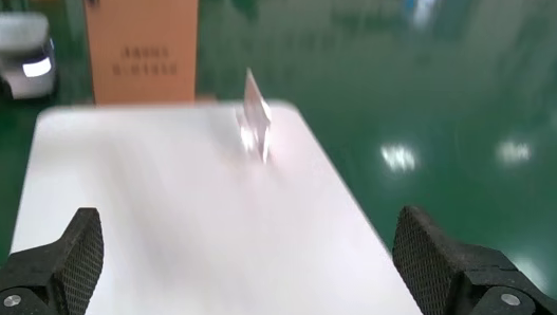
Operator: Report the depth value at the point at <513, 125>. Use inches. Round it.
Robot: 93in.
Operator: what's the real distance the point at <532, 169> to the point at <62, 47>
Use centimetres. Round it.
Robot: 245cm.
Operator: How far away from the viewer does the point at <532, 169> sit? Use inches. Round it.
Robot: 82in.
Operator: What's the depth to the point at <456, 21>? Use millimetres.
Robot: 3374mm.
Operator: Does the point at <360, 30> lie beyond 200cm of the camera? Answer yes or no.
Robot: Yes.
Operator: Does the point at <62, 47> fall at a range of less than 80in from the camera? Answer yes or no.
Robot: No.
